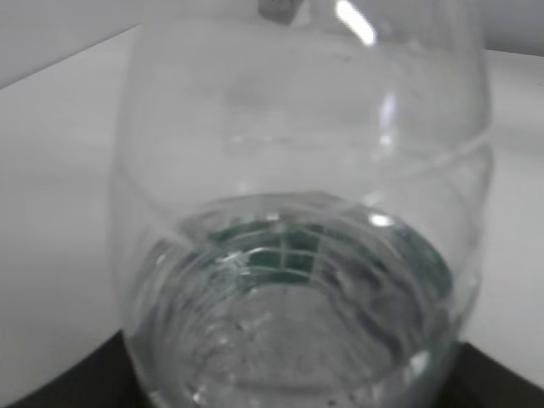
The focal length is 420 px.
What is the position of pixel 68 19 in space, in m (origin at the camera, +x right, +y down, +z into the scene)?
(-0.222, -0.187, 0.460)

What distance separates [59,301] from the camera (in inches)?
7.95

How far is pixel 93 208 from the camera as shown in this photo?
0.259 meters

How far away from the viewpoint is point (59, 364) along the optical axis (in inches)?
6.92

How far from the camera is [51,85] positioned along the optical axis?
0.402m

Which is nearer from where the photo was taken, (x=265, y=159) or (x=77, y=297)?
(x=77, y=297)

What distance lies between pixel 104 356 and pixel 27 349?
13.2cm

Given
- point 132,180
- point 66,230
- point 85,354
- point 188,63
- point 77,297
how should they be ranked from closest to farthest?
1. point 85,354
2. point 77,297
3. point 66,230
4. point 132,180
5. point 188,63

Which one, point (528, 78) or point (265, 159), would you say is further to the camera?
point (528, 78)

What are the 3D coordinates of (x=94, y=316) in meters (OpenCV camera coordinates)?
(-0.082, 0.059, 0.196)

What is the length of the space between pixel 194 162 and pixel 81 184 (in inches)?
2.96

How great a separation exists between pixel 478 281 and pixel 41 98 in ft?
1.237

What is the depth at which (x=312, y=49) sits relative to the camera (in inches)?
17.32

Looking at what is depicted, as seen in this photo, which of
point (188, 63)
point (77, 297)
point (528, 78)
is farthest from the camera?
point (528, 78)

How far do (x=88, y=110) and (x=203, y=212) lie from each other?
0.181 metres

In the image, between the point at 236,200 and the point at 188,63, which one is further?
the point at 188,63

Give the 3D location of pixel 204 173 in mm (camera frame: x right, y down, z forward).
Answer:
(-47, -11, 289)

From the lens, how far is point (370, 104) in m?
0.378

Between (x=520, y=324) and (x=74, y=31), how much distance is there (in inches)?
19.63

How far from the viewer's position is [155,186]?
27.5cm

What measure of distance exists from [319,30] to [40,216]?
0.348 meters

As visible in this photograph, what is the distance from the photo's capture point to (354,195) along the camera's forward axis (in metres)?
0.276

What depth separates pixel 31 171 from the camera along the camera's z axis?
288 mm
